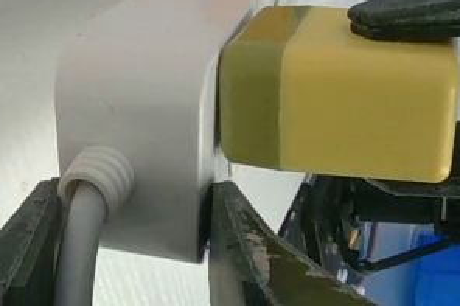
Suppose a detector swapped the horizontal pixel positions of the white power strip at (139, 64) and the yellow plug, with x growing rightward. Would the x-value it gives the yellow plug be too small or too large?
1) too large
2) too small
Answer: 2
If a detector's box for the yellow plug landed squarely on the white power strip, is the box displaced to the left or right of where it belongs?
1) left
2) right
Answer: 1
